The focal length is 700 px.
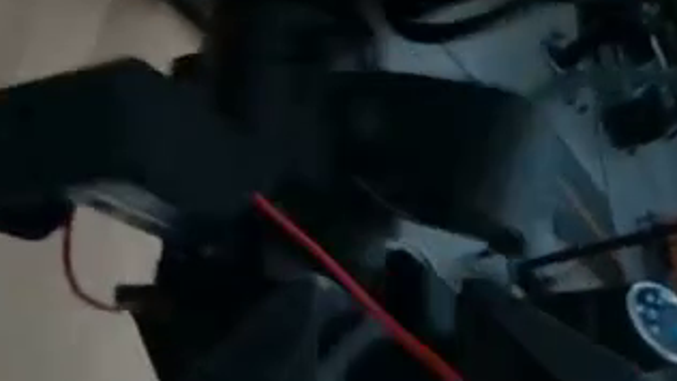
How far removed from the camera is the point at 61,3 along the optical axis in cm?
50.2

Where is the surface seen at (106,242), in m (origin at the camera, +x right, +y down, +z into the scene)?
(-0.161, 0.036, 0.476)

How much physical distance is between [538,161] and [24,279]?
0.346 metres

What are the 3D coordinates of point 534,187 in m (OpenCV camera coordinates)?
(0.051, -0.001, 0.184)

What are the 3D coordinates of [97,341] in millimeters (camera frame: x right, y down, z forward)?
(-158, 98, 451)

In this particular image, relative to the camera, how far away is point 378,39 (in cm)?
21.6

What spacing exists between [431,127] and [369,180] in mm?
22

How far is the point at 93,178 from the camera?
12.1 centimetres

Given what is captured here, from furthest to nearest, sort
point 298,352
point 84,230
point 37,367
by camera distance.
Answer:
point 84,230
point 37,367
point 298,352

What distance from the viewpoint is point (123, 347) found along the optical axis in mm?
467

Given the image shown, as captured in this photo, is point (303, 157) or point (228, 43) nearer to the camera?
point (303, 157)

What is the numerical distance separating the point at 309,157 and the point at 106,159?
74mm

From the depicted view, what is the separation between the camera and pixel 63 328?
0.433 metres

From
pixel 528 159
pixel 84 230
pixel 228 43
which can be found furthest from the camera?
pixel 84 230

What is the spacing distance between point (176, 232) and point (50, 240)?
31.5 centimetres

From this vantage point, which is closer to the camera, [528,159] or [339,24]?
[528,159]

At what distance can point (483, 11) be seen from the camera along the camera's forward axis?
0.202m

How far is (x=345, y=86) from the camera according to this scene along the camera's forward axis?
0.201m

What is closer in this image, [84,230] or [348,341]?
[348,341]

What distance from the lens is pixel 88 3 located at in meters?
0.524

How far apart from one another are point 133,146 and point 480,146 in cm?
9.5

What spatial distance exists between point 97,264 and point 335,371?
314 millimetres

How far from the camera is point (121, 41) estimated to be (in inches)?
21.32
